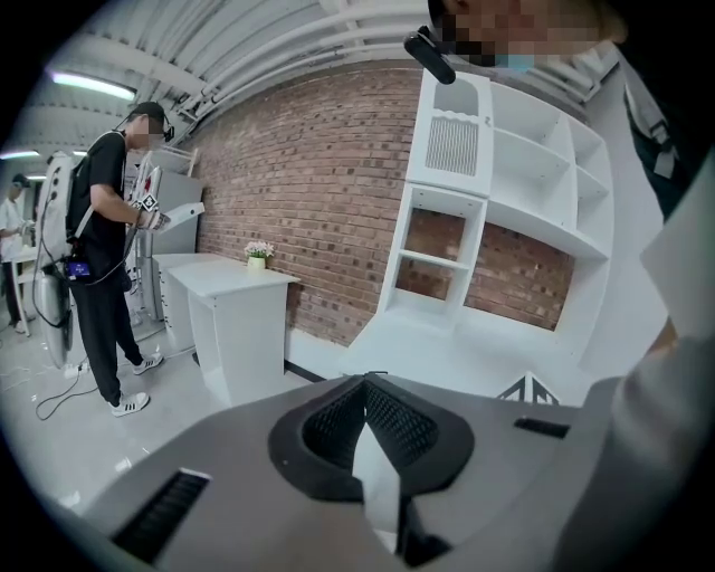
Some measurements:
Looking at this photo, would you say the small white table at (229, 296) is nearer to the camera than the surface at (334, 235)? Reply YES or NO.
YES

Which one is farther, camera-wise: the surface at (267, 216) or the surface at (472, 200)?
The surface at (267, 216)

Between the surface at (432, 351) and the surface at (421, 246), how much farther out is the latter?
384 mm

